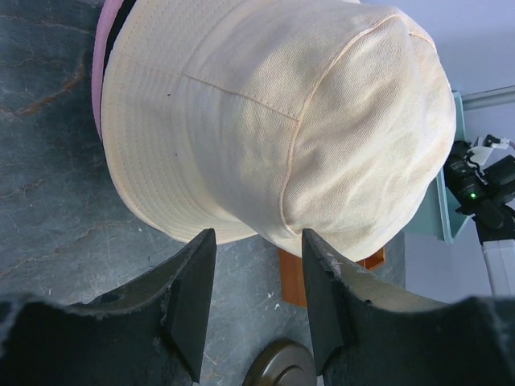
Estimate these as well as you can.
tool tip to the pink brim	18.3 cm
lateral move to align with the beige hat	0.7 cm right
